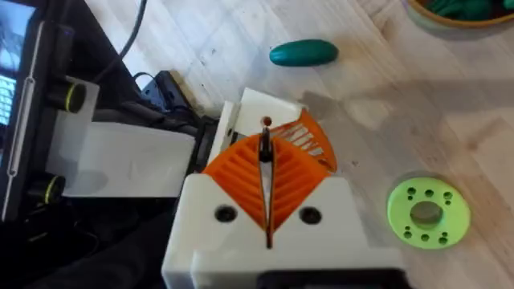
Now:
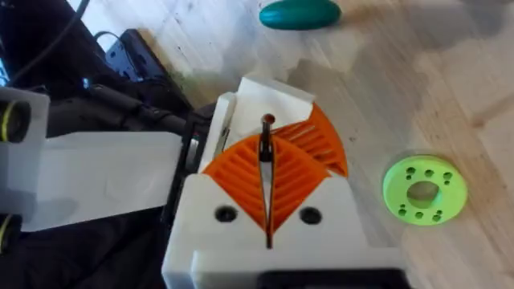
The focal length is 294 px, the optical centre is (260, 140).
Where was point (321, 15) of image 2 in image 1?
[319, 51]
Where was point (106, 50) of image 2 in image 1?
[142, 88]
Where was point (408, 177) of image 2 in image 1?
[409, 198]
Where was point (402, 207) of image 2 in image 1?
[407, 229]
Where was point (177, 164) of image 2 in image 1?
[190, 159]
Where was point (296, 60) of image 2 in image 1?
[301, 92]
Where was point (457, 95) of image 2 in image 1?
[448, 119]
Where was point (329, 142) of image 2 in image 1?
[320, 143]
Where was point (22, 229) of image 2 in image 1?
[64, 193]
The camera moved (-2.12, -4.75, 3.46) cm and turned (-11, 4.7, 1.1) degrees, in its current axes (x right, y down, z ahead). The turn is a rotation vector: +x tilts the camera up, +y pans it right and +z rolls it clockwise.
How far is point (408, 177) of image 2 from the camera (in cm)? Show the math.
Match in image 1: (409, 198)
Lens distortion: small
Corrected for the turn = (409, 198) rotated by (11, -4.7, -1.1) degrees = (378, 137)
Shift in y = 137 − 177 = -40 px
Pixels from centre = 137 − 140 = -3 px
Depth = (focal length × move down − pixels from centre × move ahead) / shift = (294 × (-4.75) − (-3) × 3.46) / (-40) = (-1396.5 − (-10.38)) / (-40) = -1386.12 / (-40) = 34.7 cm
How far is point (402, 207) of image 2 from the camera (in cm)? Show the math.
Match in image 1: (407, 229)
Lens distortion: small
Corrected for the turn = (407, 229) rotated by (11, -4.7, -1.1) degrees = (374, 166)
Shift in y = 166 − 207 = -41 px
Pixels from centre = 166 − 140 = 26 px
Depth = (focal length × move down − pixels from centre × move ahead) / shift = (294 × (-4.75) − 26 × 3.46) / (-41) = (-1396.5 − 89.96) / (-41) = -1486.46 / (-41) = 36.3 cm
